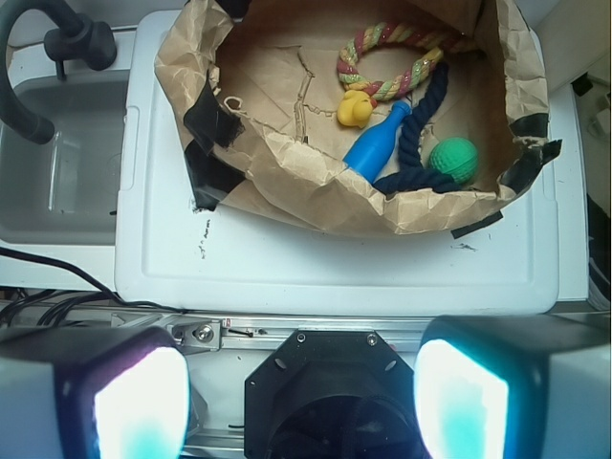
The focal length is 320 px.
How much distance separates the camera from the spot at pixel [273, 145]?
17.1 cm.
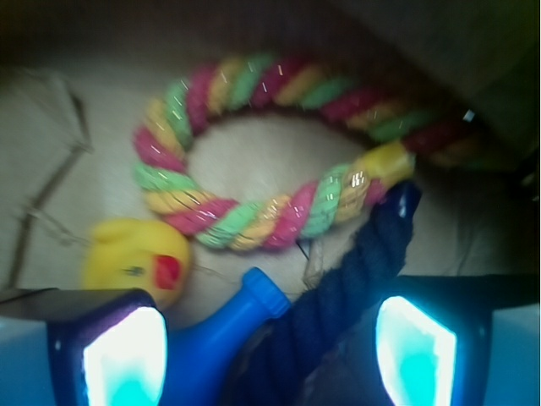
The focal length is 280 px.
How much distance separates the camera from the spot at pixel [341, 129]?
14.2 cm.
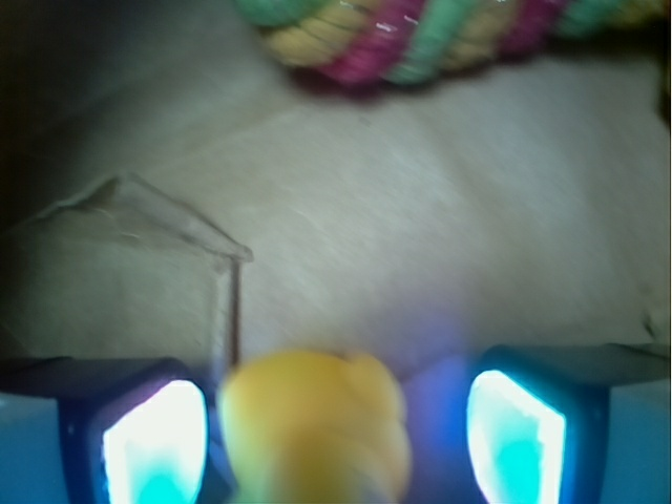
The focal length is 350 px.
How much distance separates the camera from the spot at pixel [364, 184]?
8.6 cm.
